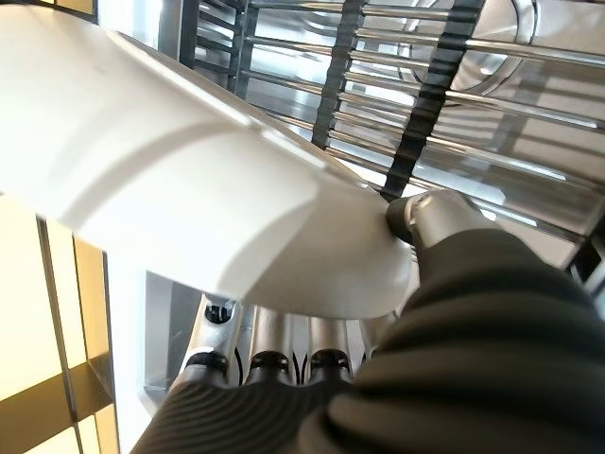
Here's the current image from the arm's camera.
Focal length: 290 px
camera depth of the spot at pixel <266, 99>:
30 cm
